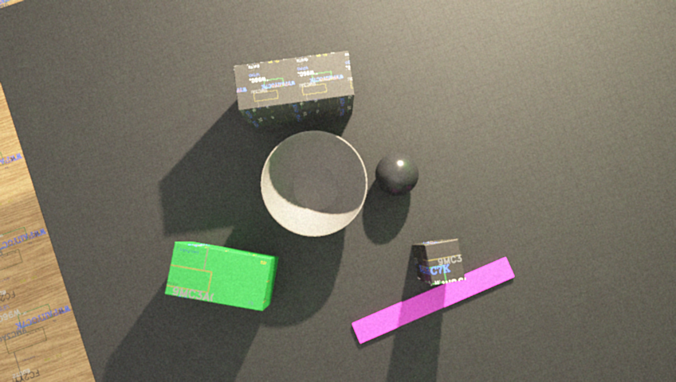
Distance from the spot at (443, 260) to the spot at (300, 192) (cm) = 22.2 cm
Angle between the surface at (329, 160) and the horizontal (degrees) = 45°
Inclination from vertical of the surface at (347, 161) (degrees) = 31°
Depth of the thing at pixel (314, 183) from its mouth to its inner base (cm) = 6.3 cm
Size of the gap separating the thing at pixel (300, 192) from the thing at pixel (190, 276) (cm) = 3.9 cm
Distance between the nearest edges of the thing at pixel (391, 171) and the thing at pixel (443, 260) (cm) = 6.6 cm
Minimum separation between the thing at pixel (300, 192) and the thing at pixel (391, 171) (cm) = 2.0 cm
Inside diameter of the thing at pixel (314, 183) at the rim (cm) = 12.8 cm
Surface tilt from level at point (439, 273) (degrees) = 0°
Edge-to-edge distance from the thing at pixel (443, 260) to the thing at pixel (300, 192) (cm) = 8.3 cm
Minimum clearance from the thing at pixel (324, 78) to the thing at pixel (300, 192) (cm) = 2.9 cm
